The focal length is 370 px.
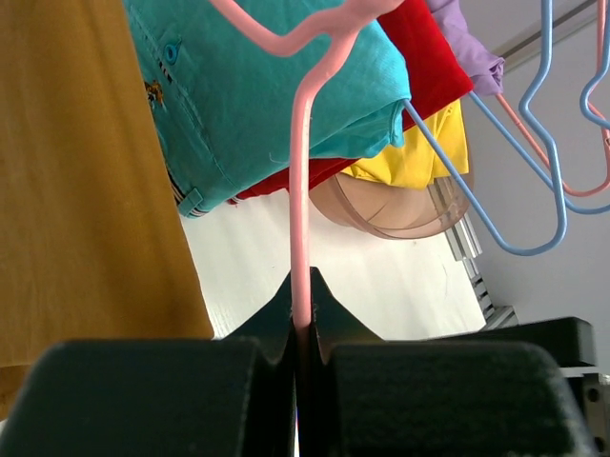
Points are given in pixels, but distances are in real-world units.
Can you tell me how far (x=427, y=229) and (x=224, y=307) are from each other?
30.2 cm

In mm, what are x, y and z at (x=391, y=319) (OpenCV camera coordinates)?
(131, 139, 586)

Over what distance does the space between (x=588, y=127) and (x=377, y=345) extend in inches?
30.80

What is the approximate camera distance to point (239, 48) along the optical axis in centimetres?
25.5

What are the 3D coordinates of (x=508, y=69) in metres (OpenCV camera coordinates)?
(0.328, -0.266, 0.604)

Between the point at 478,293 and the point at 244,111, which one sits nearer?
the point at 244,111

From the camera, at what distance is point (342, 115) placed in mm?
230

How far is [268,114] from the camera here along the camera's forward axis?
26.2 centimetres

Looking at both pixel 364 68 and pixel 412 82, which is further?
pixel 412 82

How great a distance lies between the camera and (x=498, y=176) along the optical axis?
2.491 feet

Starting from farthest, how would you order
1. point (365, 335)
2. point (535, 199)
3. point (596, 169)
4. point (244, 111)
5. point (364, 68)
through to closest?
1. point (535, 199)
2. point (596, 169)
3. point (244, 111)
4. point (364, 68)
5. point (365, 335)

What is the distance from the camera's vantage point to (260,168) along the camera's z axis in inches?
11.67

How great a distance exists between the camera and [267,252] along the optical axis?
48.5cm

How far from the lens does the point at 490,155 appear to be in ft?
2.491

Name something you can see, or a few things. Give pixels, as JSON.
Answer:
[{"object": "pink hanger", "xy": [302, 219]}]

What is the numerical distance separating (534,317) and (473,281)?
0.517 ft

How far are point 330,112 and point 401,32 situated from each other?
8.1 cm

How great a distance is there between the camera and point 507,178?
748 millimetres
